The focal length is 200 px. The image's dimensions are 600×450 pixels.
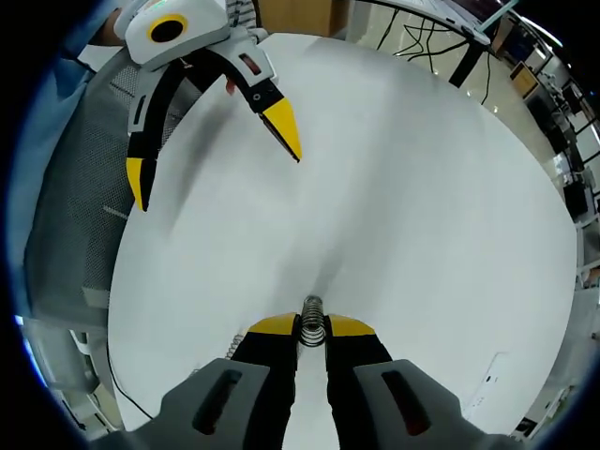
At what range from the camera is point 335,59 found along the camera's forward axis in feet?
0.773

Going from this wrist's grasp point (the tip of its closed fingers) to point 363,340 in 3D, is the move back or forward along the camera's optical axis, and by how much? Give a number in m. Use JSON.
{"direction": "back", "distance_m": 0.051}

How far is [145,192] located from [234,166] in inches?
3.93

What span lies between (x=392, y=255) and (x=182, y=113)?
1.125 feet

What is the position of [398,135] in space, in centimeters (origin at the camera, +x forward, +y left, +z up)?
(20.3, -10.9, 11.3)

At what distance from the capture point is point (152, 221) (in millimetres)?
187

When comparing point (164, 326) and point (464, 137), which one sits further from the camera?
point (464, 137)

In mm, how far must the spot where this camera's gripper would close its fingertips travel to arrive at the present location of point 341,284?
55

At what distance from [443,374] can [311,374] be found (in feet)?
0.537

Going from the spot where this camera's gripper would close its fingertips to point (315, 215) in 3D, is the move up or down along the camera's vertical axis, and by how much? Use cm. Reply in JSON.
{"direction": "up", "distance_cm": 7.5}

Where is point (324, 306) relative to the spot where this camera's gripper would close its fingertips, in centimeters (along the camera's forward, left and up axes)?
(4.4, -1.1, -0.7)

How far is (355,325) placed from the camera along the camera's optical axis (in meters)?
0.089

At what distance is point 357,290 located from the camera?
171 millimetres

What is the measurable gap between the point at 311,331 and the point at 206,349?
0.137 meters

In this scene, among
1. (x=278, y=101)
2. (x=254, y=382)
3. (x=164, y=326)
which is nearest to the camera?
(x=254, y=382)

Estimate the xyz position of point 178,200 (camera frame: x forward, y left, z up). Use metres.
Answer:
(0.191, 0.148, 0.033)

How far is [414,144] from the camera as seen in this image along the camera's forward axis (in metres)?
0.200

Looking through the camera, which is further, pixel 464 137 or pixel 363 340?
pixel 464 137

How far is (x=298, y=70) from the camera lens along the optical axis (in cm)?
22.8

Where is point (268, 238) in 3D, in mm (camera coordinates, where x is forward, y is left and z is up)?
(181, 37, -9)

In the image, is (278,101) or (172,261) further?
(172,261)

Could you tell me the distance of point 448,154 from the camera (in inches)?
7.84

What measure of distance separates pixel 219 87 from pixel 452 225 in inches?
14.54

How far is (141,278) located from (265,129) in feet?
0.776

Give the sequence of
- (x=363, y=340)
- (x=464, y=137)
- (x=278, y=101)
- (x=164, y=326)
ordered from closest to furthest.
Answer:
(x=363, y=340) < (x=278, y=101) < (x=164, y=326) < (x=464, y=137)

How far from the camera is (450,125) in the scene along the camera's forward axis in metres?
0.210

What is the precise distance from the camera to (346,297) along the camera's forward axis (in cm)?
17.0
